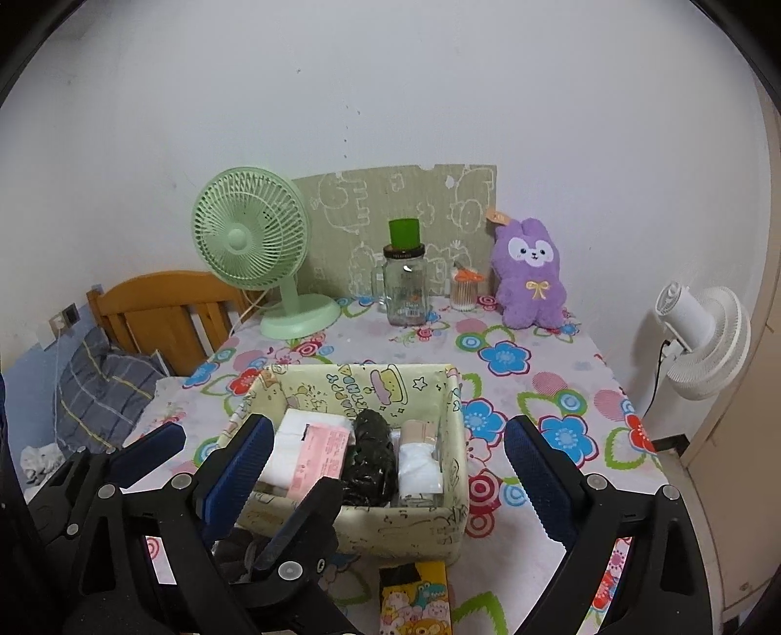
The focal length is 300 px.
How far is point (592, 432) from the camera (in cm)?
28.9
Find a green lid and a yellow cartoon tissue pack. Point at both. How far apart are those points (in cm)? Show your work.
Green lid: pixel (405, 230), depth ≈ 47.7 cm
Yellow cartoon tissue pack: pixel (413, 591), depth ≈ 16.0 cm
Gap in the image plane ≈ 36.1 cm
Depth gap = 47.7 − 16.0 = 31.7 cm
Distance = √(gap in the image plane² + depth gap²) = √(36.1² + 31.7²) = 48.0 cm
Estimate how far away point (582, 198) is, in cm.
49.6
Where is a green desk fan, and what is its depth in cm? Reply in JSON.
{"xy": [250, 221], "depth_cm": 39.6}
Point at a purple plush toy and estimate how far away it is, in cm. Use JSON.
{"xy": [524, 256], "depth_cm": 49.2}
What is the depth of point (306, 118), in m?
0.494
